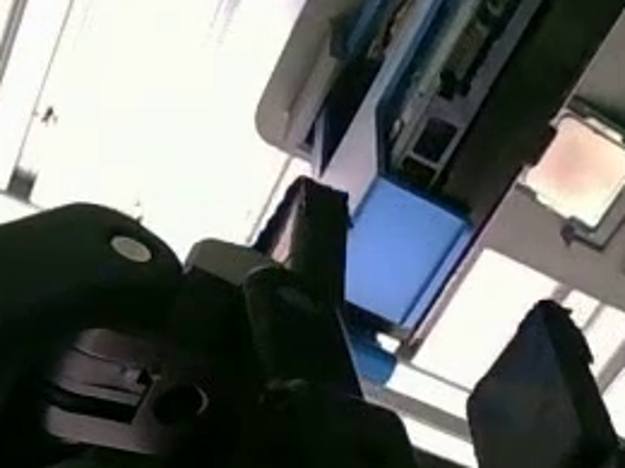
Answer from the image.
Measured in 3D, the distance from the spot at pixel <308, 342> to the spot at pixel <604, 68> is 9.5 in.
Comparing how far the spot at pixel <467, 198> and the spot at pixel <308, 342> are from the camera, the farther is the spot at pixel <467, 198>.
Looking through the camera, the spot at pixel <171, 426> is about 4.3 in away.
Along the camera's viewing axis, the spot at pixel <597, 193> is 13.0 in out.
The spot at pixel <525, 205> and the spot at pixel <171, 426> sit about 10.0 in from each other.
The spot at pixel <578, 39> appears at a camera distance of 6.7 in.
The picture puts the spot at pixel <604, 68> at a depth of 12.7 in.
